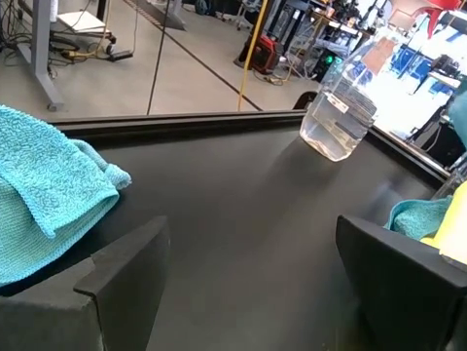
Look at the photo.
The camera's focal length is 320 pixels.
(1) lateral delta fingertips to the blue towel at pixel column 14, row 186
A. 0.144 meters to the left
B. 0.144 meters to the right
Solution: A
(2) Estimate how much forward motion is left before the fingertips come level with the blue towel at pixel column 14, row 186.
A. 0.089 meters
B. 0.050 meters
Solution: A
